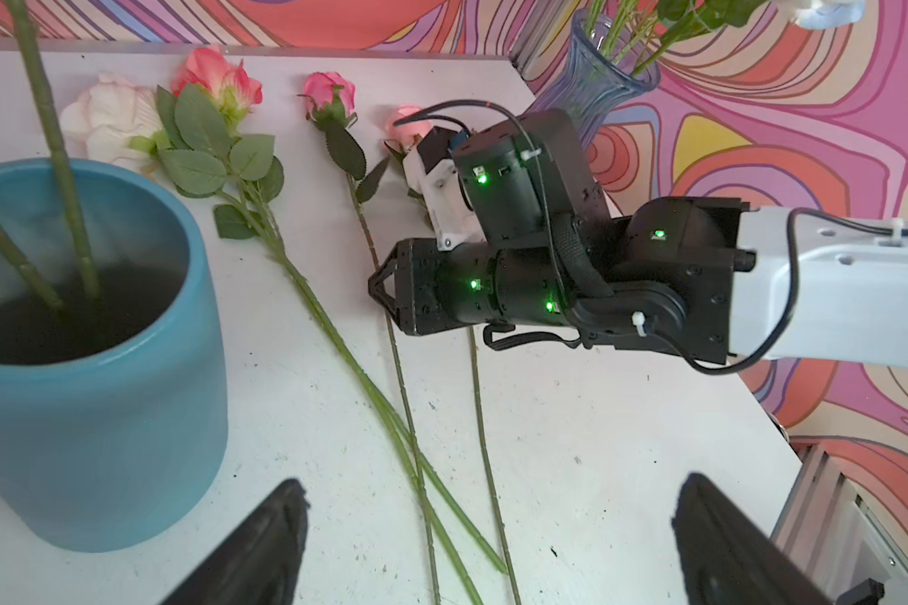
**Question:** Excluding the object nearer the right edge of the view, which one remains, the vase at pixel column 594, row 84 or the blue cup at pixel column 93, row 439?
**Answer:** The blue cup.

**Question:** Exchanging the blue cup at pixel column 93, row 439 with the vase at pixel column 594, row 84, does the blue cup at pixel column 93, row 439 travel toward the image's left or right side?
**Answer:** Right.

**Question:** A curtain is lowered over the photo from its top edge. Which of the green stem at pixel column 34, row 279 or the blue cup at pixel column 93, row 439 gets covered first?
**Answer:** The green stem.

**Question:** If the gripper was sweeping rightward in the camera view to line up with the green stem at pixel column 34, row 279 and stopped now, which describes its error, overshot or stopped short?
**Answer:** Overshot.

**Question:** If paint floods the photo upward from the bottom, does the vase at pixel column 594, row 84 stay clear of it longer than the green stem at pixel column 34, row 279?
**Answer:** Yes.

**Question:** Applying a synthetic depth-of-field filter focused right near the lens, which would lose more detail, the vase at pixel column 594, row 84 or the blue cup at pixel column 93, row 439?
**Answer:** The vase.

